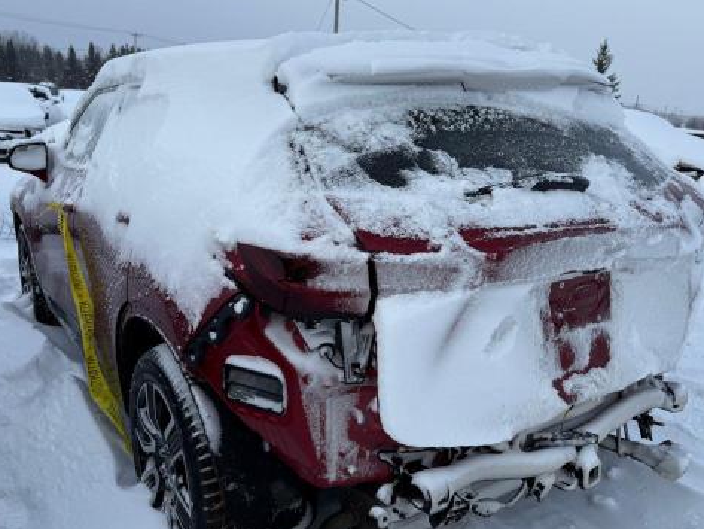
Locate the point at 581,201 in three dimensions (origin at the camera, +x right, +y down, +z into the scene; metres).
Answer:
(0.72, -0.20, 2.23)

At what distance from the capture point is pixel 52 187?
4.01m

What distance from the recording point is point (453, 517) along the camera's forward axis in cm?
210

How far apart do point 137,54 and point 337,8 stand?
19.7m

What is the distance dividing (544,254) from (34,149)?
305 centimetres

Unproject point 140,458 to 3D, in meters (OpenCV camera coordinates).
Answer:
(-0.83, 0.76, 2.80)

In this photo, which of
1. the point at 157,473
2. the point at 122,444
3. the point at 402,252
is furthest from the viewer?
the point at 122,444

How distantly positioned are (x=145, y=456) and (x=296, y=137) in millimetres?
1417

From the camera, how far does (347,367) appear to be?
75.4 inches

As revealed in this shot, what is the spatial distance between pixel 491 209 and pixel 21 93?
1900cm

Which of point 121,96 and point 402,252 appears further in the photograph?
point 121,96

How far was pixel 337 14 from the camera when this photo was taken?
21.7 meters

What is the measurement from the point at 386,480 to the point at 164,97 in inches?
69.4

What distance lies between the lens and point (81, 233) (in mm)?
3329

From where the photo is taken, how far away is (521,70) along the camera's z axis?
2.49 meters

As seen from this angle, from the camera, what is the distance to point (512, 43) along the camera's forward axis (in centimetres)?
305

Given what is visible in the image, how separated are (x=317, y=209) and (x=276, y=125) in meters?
0.41

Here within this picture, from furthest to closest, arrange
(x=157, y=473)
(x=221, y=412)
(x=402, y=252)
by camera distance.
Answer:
1. (x=157, y=473)
2. (x=221, y=412)
3. (x=402, y=252)

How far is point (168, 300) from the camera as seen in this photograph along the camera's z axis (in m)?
2.35

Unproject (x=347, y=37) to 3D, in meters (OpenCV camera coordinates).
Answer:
(-0.02, -0.85, 2.69)

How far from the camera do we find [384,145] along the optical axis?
7.20ft

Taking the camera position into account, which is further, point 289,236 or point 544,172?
point 544,172

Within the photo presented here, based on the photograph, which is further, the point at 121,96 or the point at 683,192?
the point at 121,96
